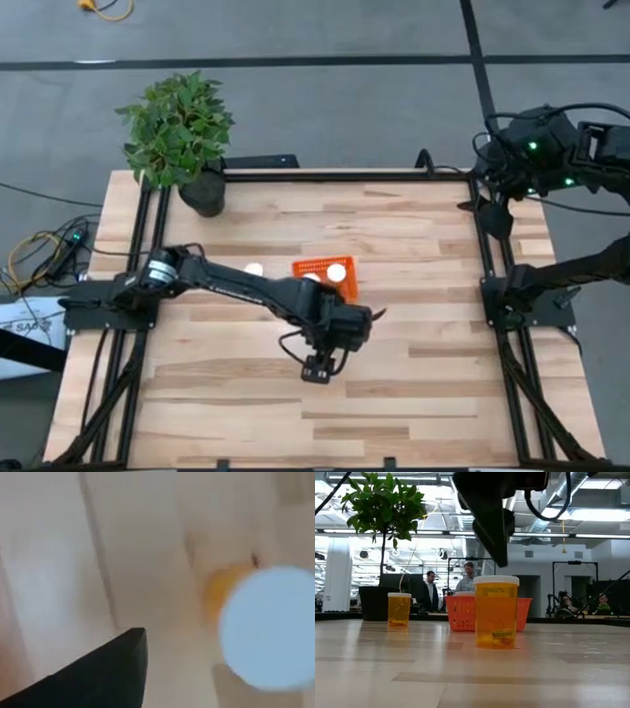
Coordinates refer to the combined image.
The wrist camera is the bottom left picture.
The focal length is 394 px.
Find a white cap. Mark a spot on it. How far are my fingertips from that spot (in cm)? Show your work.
Where the fingertips would meet: pixel (248, 645), depth ~ 11.0 cm
White cap: pixel (281, 628), depth ~ 14.0 cm
Ahead = object depth - fingertip depth = 14.0 - 11.0 = 3.0 cm
Right of the fingertips ~ 1.5 cm
Down from the fingertips ~ -0.1 cm
Total distance = sqrt(ahead**2 + right**2 + down**2) = sqrt(3.0**2 + 1.5**2 + (-0.1)**2) = 3.4 cm
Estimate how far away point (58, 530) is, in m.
0.189
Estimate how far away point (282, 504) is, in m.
0.203
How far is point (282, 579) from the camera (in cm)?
13.8
